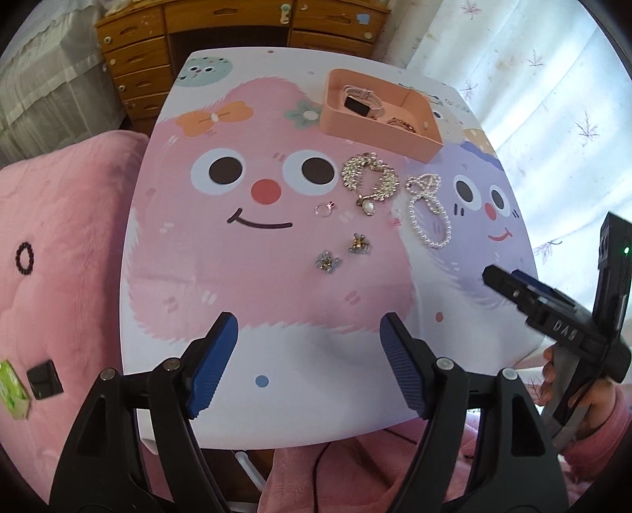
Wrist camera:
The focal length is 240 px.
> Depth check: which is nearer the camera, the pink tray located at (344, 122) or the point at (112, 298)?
The pink tray located at (344, 122)
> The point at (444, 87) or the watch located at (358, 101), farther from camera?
The point at (444, 87)
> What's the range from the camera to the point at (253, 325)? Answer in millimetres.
223 millimetres
